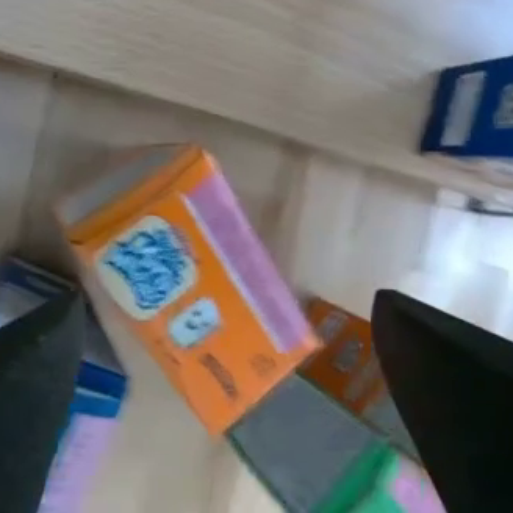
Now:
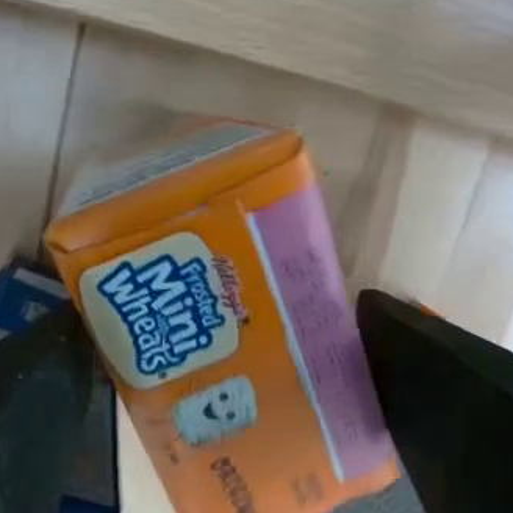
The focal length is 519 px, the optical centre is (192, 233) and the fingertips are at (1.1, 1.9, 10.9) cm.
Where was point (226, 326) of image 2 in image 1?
[187, 268]
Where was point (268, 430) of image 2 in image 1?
[228, 328]
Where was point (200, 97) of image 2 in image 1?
[148, 136]
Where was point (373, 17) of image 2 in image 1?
[273, 79]
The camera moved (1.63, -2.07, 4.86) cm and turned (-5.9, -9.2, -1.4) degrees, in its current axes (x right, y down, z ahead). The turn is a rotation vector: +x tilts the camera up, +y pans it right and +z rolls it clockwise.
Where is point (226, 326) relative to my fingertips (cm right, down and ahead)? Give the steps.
In image 1: (187, 268)
Lens distortion: small
Without the rotation = (187, 268) rotated by (5.9, 9.2, 1.4) degrees = (271, 215)
Shift in y = 215 - 326 = -111 px
Pixels from centre = 215 - 233 = -18 px
Depth = (focal length * move down - pixels from centre * move ahead) / shift = (519 * (-2.07) - (-18) * 4.86) / (-111) = (-1074.33 - (-87.48)) / (-111) = -986.85 / (-111) = 8.9 cm
Right of the camera = (x - centre x) * depth / focal length = (226 - 192) * 8.9 / 519 = 0.6 cm
Down from the camera = (y - centre y) * depth / focal length = (326 - 233) * 8.9 / 519 = 1.6 cm
Offset = (right, down, depth) - fingertips = (0.6, 1.6, 8.9) - (1.1, 1.9, 10.9) = (-0.5, -0.3, -2.0) cm
Between the fingers? yes
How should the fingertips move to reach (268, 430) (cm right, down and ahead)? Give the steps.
In image 1: (228, 328)
Lens distortion: small
Without the rotation = (228, 328) rotated by (5.9, 9.2, 1.4) degrees = (311, 277)
Shift in y = 277 - 430 = -153 px
Pixels from centre = 277 - 233 = 44 px
Depth = (focal length * move down - pixels from centre * move ahead) / shift = (519 * (-2.07) - 44 * 4.86) / (-153) = (-1074.33 - 213.84) / (-153) = -1288.17 / (-153) = 8.4 cm
Right of the camera = (x - centre x) * depth / focal length = (268 - 192) * 8.4 / 519 = 1.2 cm
Down from the camera = (y - centre y) * depth / focal length = (430 - 233) * 8.4 / 519 = 3.2 cm
Offset = (right, down, depth) - fingertips = (1.2, 3.2, 8.4) - (1.1, 1.9, 10.9) = (0.1, 1.3, -2.5) cm
Between the fingers? maybe
